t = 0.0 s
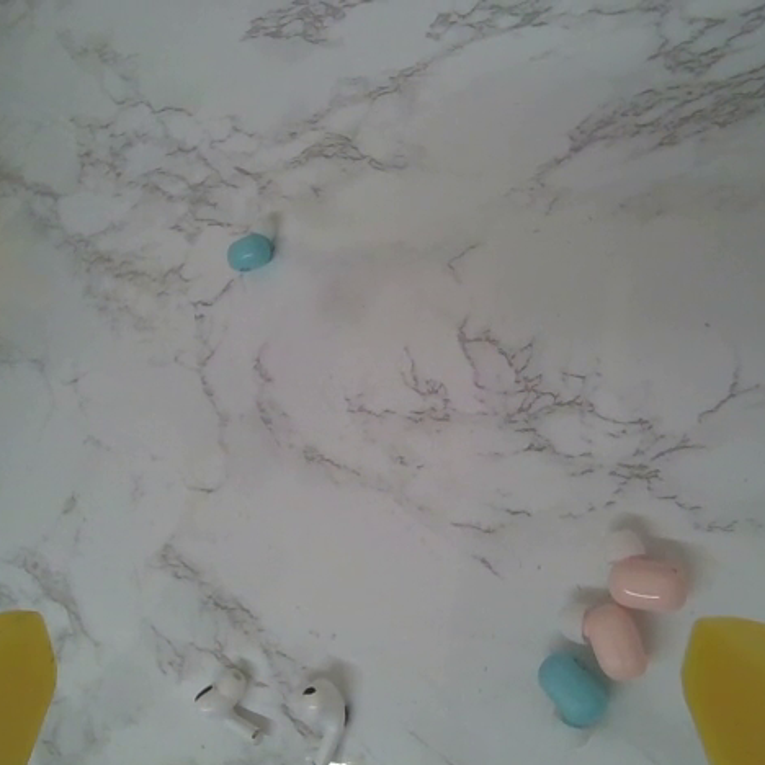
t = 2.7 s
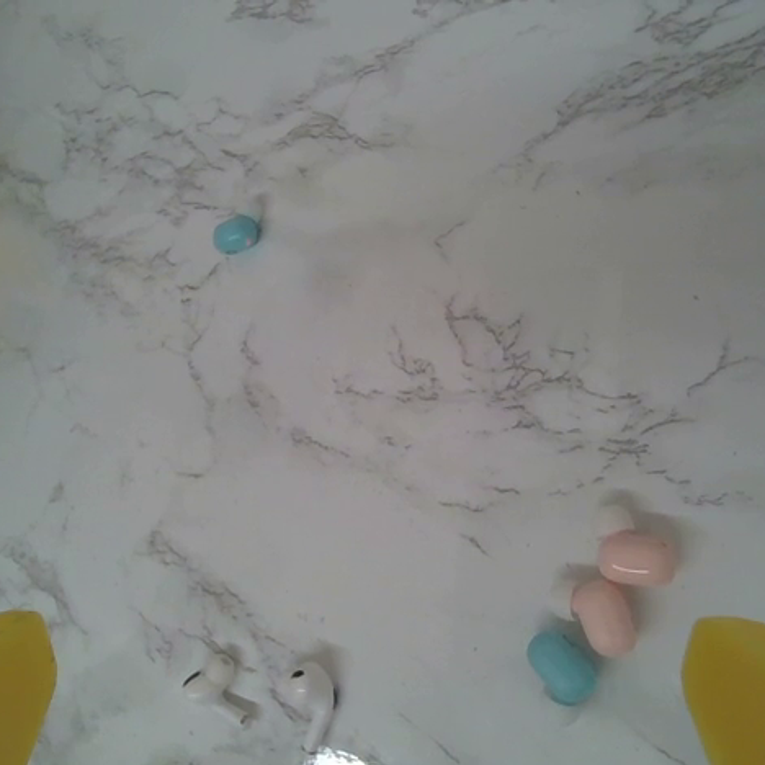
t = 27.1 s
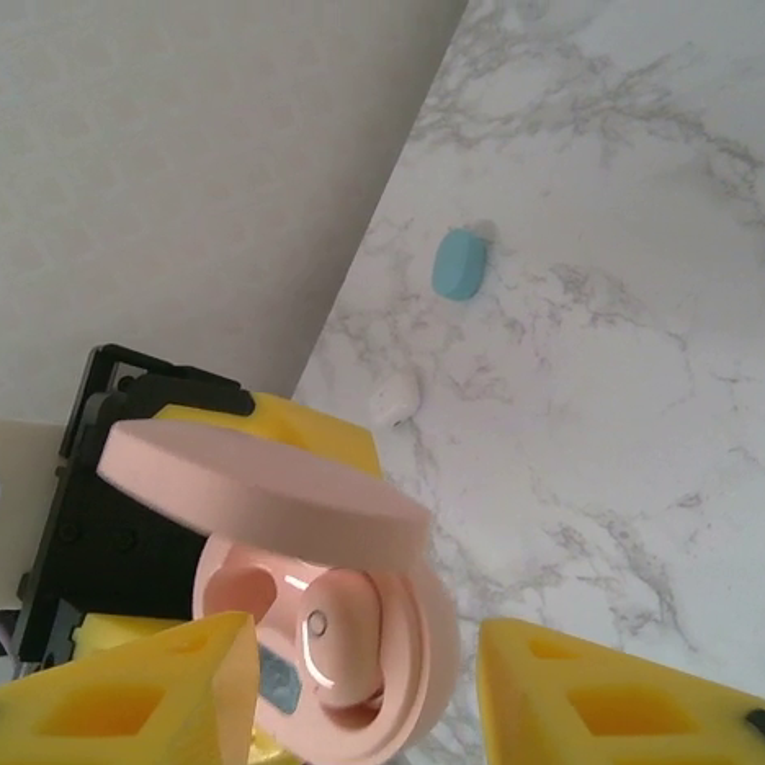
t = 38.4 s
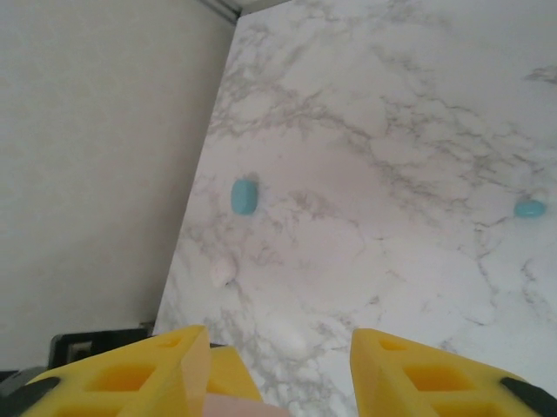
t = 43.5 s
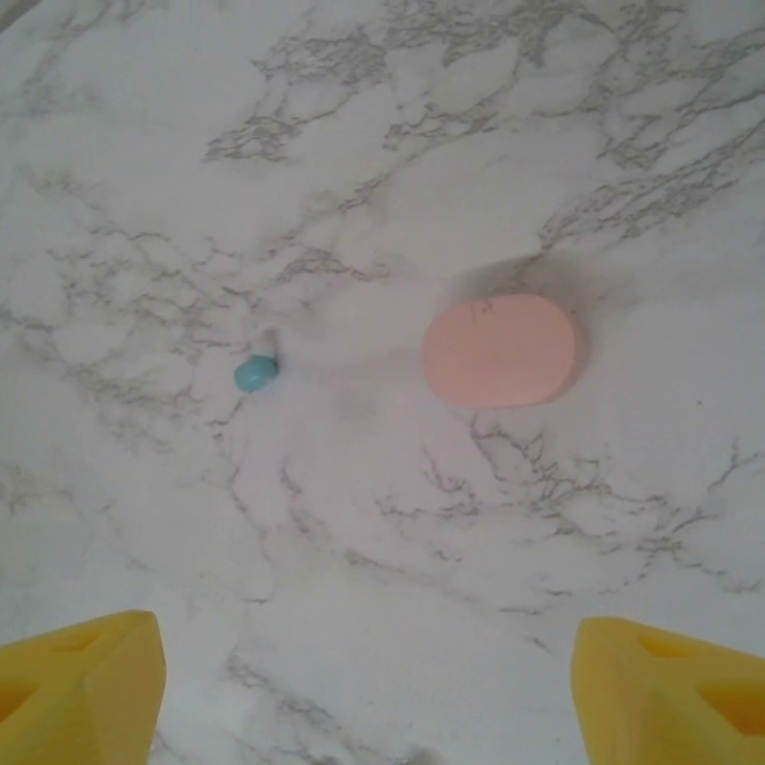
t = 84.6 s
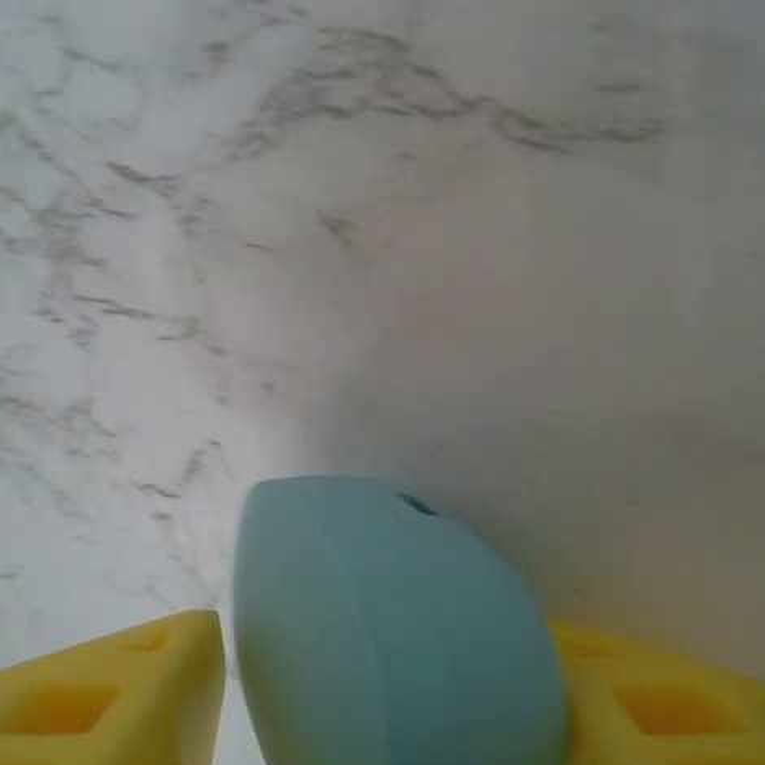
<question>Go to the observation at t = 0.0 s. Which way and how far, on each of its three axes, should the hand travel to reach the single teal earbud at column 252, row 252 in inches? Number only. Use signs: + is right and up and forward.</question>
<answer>[-2.1, 0.1, 8.8]</answer>
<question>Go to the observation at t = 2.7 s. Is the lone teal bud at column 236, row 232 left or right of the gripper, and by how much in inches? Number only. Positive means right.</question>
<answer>-2.4</answer>
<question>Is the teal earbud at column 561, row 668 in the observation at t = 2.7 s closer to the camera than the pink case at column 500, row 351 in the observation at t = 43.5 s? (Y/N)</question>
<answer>Y</answer>
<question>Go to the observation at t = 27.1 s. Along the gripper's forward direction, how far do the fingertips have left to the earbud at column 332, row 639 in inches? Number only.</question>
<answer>0.3</answer>
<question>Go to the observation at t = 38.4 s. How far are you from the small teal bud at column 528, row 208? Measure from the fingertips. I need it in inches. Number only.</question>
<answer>11.6</answer>
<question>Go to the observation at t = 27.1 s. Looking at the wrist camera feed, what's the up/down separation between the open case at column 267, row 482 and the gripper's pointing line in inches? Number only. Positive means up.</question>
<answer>1.0</answer>
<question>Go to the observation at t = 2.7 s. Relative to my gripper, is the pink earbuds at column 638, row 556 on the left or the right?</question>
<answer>right</answer>
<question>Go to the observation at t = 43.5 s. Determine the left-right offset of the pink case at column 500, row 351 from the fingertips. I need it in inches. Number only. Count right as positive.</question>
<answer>1.8</answer>
